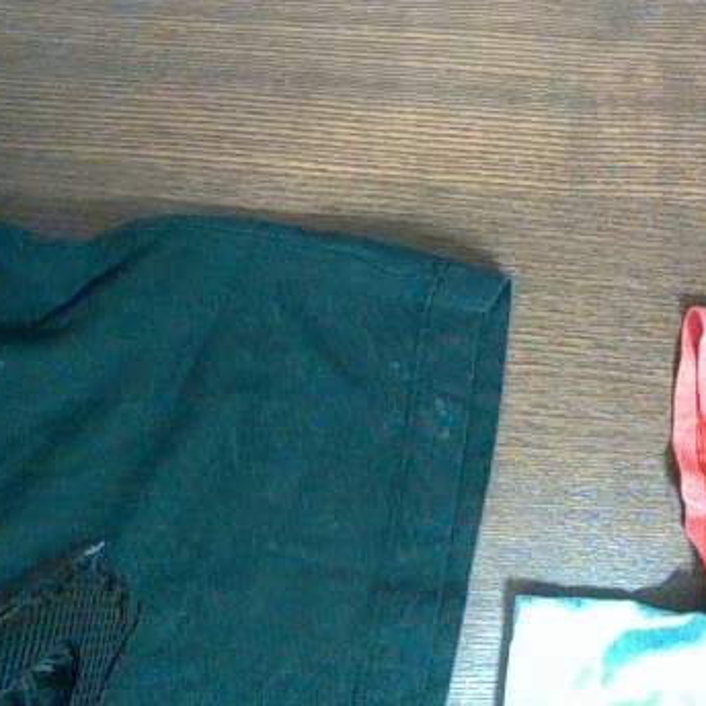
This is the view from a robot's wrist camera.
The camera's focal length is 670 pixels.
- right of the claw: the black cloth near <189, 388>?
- No
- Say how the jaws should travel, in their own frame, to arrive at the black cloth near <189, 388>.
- 0.089 metres to the left / 0.050 metres down / 0.145 metres forward
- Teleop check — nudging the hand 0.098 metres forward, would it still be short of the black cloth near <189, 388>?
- Yes
